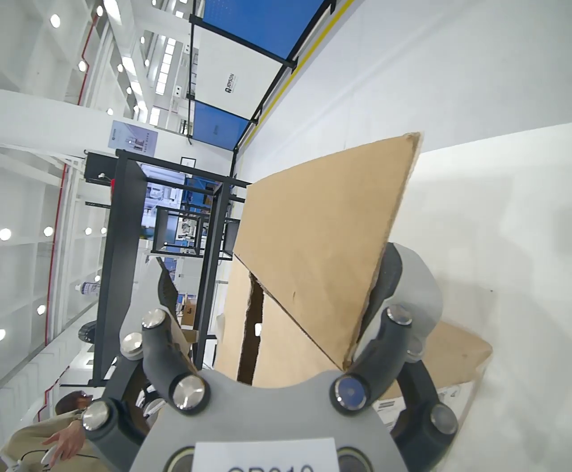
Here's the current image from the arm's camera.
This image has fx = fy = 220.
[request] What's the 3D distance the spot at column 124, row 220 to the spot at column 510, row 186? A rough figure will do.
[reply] 34 inches.
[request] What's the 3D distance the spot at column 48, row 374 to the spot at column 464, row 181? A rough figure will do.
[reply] 208 inches.
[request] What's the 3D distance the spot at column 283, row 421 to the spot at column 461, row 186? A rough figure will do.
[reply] 10 inches.
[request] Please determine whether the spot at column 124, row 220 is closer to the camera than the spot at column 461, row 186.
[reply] No.
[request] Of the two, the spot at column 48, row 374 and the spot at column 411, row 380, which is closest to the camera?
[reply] The spot at column 411, row 380.
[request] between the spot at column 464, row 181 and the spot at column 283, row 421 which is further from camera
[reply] The spot at column 464, row 181.
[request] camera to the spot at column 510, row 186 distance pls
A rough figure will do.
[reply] 7 inches.
